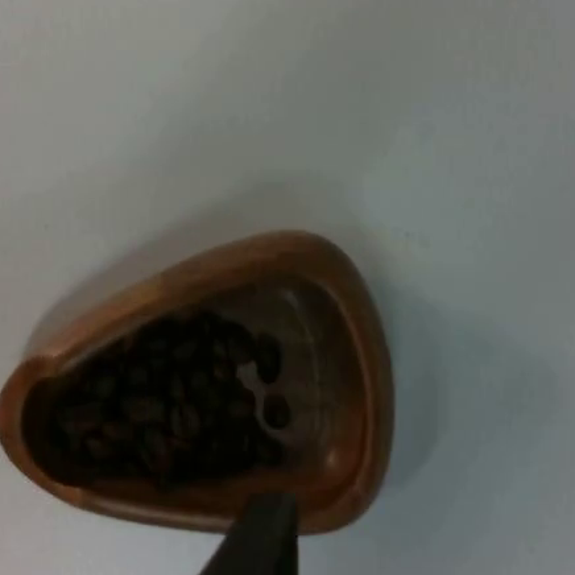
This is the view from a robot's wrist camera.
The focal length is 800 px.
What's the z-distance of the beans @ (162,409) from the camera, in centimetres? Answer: 20 centimeters
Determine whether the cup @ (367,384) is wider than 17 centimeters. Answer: no
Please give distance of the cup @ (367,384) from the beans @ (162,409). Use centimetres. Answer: 5 centimeters
